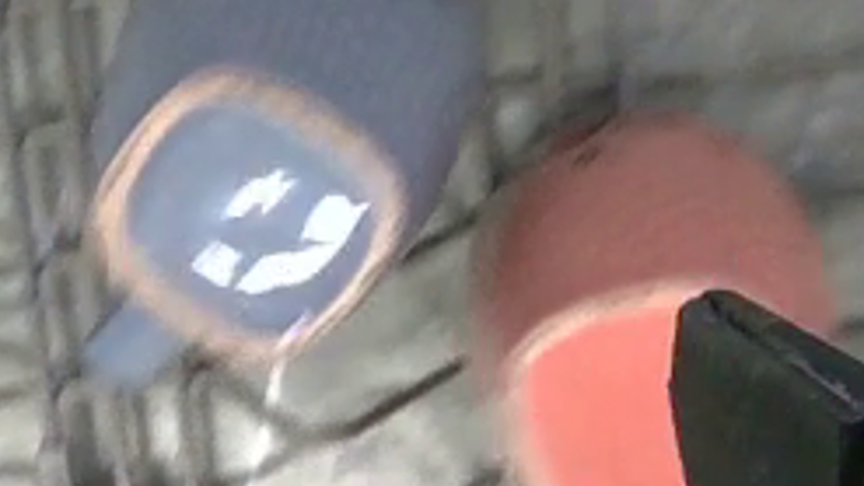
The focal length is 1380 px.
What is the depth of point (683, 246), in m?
0.207
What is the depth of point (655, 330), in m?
0.197
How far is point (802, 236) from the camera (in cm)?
23.1
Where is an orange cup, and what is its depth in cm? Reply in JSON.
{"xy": [645, 215], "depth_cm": 22.0}
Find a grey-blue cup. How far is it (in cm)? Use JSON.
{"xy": [295, 89], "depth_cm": 19.9}
